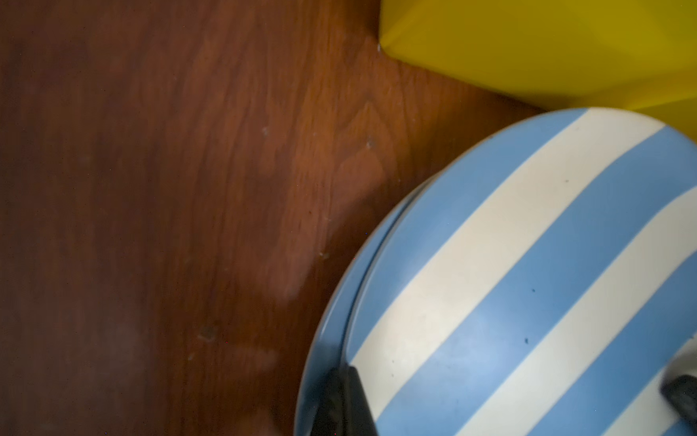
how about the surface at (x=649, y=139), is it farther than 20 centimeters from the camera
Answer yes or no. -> no
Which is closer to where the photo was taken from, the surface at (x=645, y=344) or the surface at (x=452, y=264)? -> surface at (x=452, y=264)
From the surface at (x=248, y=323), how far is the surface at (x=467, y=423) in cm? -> 9.7
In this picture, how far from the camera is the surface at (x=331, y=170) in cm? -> 9.3
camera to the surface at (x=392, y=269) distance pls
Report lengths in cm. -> 9.6
